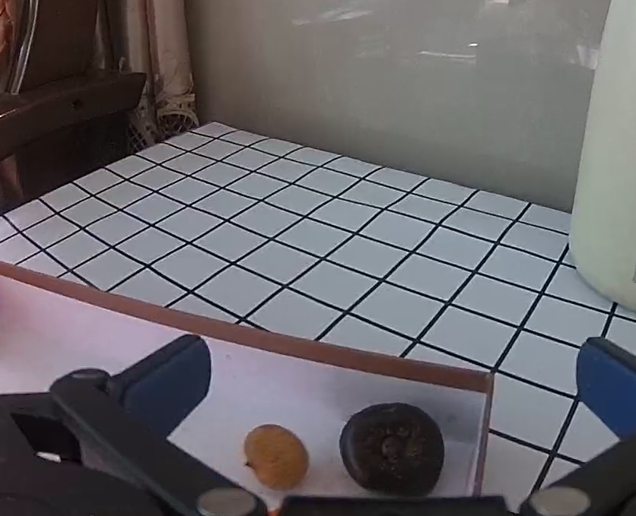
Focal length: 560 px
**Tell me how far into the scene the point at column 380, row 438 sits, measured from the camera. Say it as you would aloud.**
Nine inches.

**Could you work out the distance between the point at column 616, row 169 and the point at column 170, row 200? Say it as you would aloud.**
Fourteen inches.

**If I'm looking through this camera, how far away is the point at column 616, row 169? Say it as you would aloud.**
Eleven inches.

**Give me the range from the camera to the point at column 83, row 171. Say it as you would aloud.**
Twenty-four inches.

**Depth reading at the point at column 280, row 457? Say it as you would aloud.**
Nine inches.

